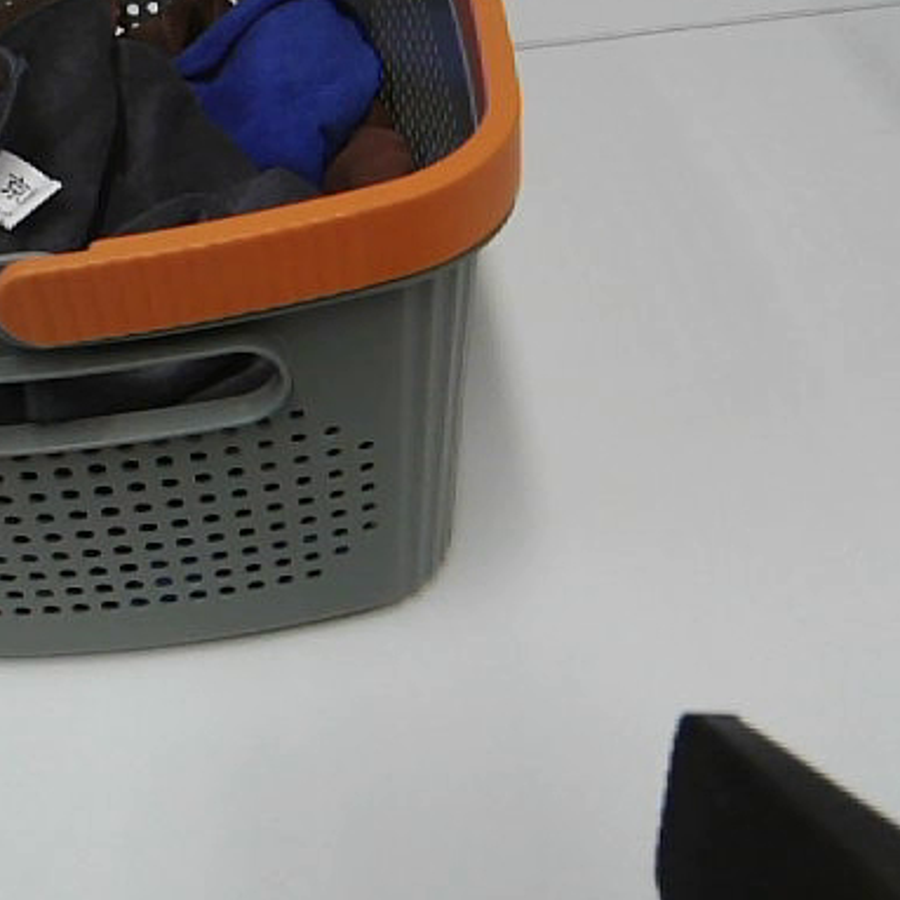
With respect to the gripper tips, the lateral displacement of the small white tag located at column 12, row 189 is 10 cm left.
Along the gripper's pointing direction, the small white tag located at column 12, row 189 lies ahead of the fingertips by 35 cm.
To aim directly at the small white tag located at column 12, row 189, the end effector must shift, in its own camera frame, up.
